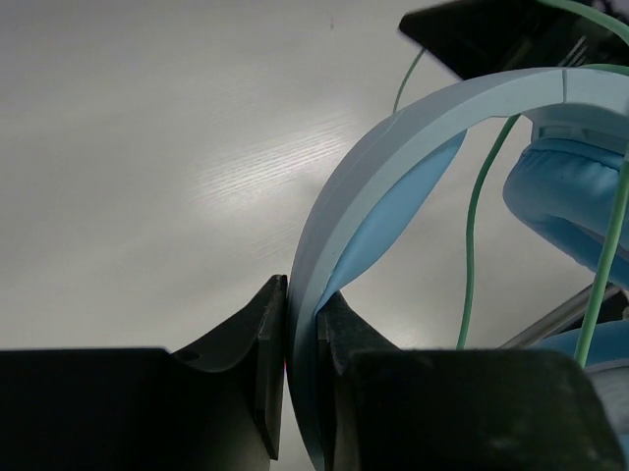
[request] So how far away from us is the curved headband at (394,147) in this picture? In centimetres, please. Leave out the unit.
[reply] 10.9
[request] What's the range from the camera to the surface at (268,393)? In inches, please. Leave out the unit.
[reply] 3.4
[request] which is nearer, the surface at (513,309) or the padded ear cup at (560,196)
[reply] padded ear cup at (560,196)
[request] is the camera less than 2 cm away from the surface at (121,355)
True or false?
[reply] False.
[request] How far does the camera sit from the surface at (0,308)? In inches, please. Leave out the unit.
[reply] 15.0
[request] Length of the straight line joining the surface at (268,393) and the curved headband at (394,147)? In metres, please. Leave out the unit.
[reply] 0.073
